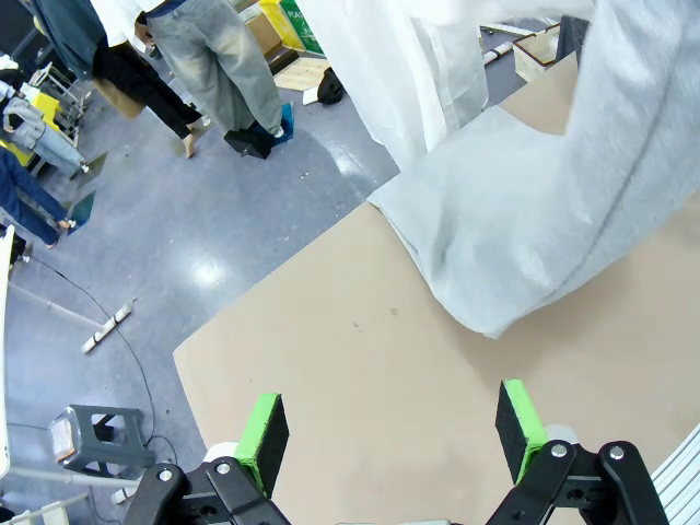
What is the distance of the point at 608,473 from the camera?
0.239 ft

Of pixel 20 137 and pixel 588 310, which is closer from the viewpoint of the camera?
pixel 588 310

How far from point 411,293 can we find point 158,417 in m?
1.645

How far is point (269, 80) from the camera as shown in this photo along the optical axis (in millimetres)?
1918

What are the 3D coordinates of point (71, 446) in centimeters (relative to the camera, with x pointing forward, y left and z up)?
(123.7, 115.2, -75.2)

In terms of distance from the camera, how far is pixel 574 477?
7.9cm

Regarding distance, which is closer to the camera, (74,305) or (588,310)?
(588,310)

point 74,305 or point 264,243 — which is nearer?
point 264,243

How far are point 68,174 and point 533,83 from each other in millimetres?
3798

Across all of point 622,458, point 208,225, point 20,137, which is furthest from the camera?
point 20,137

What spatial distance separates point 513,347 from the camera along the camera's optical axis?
0.473m

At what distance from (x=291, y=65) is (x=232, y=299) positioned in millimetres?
1658

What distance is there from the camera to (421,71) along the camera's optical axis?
20.95 inches

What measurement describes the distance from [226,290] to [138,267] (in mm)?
749

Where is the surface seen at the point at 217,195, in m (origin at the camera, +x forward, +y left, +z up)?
(2.095, 0.726, 0.397)

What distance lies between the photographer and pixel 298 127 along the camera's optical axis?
2.077m

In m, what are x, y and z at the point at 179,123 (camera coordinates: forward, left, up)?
(2.264, 1.075, 0.920)

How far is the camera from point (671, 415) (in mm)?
352

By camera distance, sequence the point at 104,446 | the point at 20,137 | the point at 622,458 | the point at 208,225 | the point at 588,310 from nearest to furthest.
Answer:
the point at 622,458 → the point at 588,310 → the point at 104,446 → the point at 208,225 → the point at 20,137

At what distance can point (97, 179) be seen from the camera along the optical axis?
278.5cm

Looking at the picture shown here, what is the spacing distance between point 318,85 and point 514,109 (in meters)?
1.690

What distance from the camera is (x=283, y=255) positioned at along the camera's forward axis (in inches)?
69.55

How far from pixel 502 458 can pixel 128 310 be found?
83.44 inches
